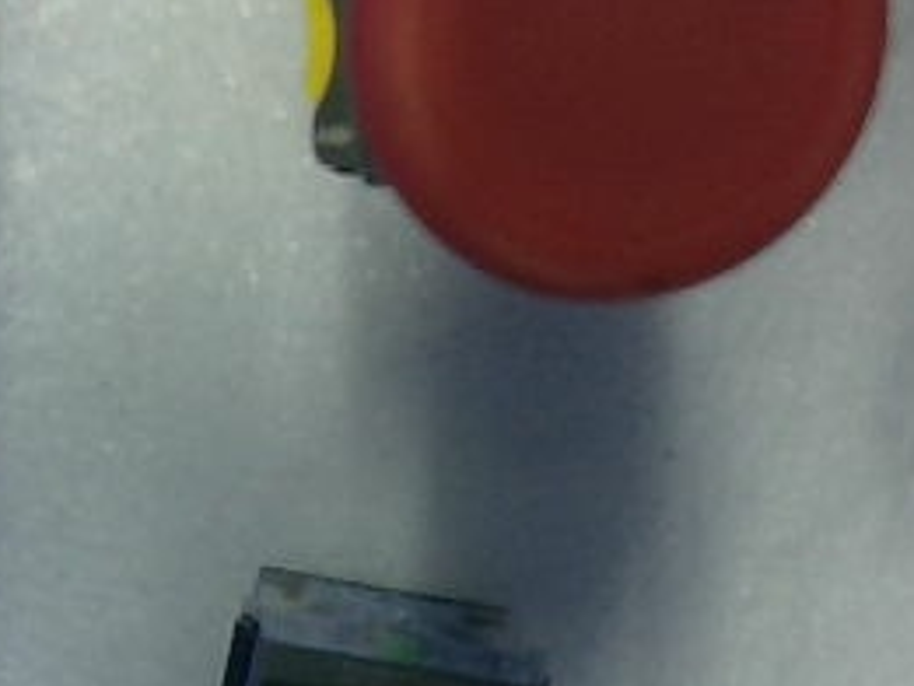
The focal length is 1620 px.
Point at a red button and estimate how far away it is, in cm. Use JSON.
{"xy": [618, 1], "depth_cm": 11.1}
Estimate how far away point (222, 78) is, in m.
0.188
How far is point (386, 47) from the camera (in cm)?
11.2
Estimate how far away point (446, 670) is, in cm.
18.0
